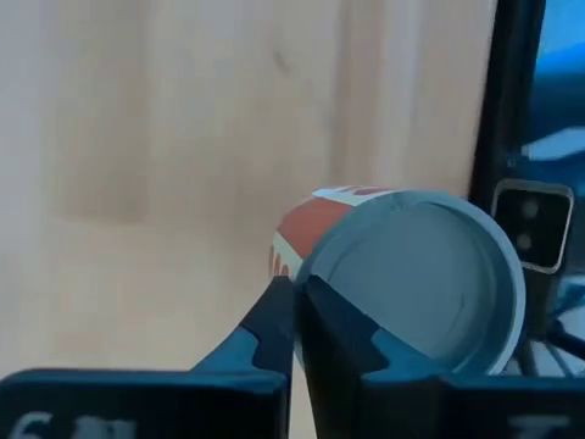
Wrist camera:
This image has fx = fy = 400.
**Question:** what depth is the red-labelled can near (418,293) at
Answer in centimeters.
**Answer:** That's 12.3 centimeters.

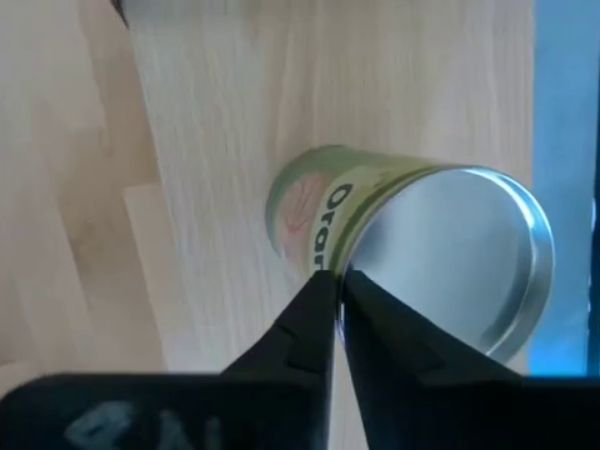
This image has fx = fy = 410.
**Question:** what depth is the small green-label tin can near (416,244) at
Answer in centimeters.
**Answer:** That's 12.4 centimeters.

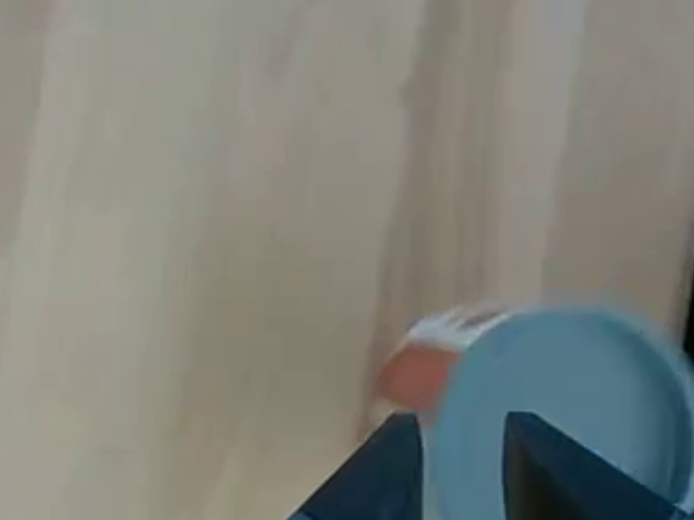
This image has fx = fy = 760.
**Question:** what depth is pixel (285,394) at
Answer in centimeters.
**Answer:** That's 20.3 centimeters.

